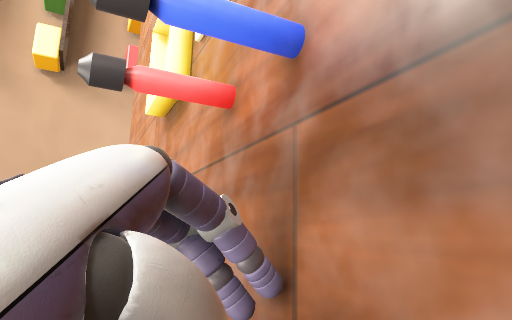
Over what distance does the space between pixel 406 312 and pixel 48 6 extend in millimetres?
3797

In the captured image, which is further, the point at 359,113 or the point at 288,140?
the point at 288,140

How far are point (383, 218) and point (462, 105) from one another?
0.159ft

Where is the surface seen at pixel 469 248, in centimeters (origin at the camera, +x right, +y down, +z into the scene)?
(6.2, 2.6, 10.5)

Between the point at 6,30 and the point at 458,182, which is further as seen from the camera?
the point at 6,30

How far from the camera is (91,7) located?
3.39 metres

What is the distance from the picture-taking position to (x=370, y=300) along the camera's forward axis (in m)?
0.14

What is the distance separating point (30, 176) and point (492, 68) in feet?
0.42

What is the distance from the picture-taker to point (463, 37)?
4.52 inches

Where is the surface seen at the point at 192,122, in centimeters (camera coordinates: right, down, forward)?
(-7.1, -4.2, 40.2)

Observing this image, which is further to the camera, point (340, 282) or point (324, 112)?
point (324, 112)

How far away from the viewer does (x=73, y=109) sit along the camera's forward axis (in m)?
3.16

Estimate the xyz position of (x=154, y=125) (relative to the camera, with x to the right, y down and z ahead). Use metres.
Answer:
(-0.178, -0.060, 0.631)

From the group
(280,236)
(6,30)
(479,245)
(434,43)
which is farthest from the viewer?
(6,30)

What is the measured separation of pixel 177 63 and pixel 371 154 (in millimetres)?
331

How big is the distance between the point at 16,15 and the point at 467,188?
3872 mm

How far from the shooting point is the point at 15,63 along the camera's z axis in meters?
3.03

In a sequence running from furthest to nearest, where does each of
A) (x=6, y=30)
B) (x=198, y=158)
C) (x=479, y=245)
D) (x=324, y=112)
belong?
(x=6, y=30) > (x=198, y=158) > (x=324, y=112) > (x=479, y=245)

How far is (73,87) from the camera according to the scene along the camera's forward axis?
319.6 cm

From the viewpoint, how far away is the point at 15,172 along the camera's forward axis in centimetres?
289.0

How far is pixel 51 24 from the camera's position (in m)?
3.21

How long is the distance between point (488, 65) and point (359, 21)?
69 mm

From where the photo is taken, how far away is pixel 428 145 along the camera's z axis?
0.12 meters
